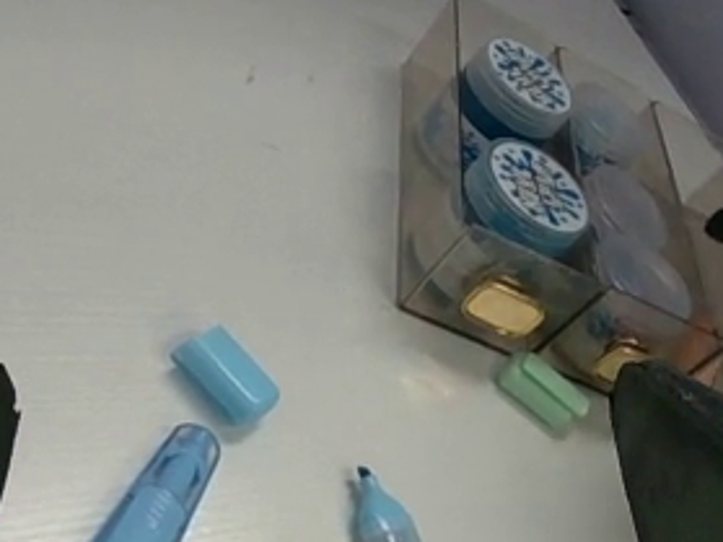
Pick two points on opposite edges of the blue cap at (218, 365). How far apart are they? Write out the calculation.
True span ≈ 4.1 cm
Edge pixels: (193, 337), (262, 414)
Span in the image = sqrt((262 - 193)^2 + (414 - 337)^2) = 103 px
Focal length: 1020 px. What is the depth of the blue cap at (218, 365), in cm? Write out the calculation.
Distance from the camera = focal length * true span / span in the image = 1020 * 4.1 / 103 = 40.6 cm
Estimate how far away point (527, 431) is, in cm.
49.7
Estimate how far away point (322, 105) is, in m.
0.585
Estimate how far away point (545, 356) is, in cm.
52.1
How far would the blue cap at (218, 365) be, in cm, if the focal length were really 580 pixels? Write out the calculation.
Distance from the camera = focal length * true span / span in the image = 580 * 4.1 / 103 = 23.1 cm
